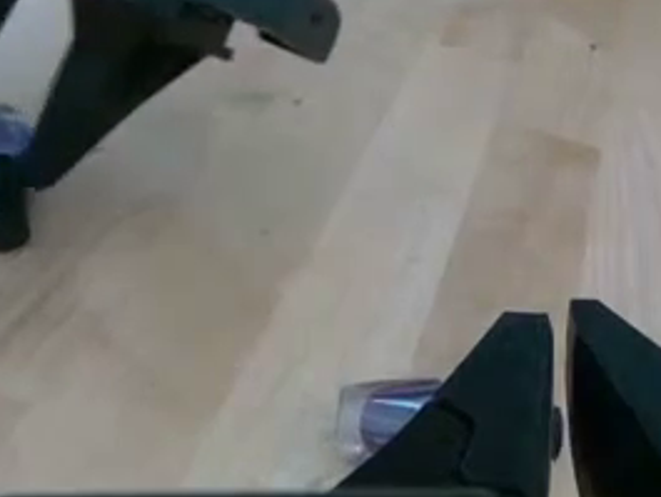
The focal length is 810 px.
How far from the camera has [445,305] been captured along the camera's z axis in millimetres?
274

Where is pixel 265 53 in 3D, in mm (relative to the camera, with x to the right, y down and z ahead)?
(-29, -90, 380)

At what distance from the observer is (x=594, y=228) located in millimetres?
308

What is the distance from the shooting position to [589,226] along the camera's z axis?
12.11 inches

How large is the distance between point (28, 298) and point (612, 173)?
0.226 metres

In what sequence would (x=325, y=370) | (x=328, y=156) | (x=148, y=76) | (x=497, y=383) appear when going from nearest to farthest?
(x=497, y=383), (x=325, y=370), (x=148, y=76), (x=328, y=156)

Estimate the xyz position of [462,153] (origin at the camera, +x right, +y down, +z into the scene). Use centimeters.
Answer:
(5.6, -4.0, 33.5)

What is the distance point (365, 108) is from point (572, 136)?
3.69 inches

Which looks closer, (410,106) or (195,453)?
(195,453)

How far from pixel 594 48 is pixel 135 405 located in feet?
0.976

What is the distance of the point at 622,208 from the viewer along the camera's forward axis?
12.46 inches

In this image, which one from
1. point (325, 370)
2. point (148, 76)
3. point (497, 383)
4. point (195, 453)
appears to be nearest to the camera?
point (497, 383)

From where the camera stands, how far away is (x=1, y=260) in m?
0.278

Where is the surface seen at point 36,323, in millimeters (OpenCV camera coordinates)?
(-85, 21, 261)

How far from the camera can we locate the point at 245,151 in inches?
12.86

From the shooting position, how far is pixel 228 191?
0.308m

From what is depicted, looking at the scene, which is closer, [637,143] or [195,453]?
[195,453]

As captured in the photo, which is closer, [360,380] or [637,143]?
[360,380]

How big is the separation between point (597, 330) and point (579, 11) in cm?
39.6

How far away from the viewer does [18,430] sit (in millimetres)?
235

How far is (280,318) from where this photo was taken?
267 millimetres

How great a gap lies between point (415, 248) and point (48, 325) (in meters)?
0.120

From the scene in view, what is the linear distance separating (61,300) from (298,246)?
0.249ft
